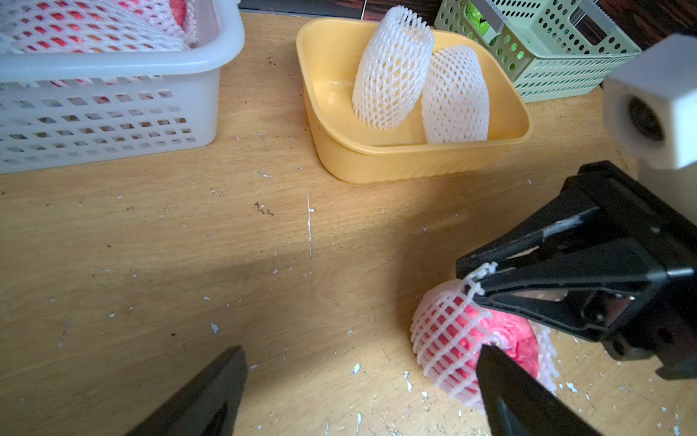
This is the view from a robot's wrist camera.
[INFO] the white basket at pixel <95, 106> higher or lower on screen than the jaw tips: higher
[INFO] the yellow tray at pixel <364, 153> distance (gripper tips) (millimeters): 141
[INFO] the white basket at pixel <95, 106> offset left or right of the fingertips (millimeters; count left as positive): 153
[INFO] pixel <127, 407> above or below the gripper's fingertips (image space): below
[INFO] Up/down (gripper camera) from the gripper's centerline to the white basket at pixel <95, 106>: up
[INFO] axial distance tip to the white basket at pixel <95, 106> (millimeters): 93
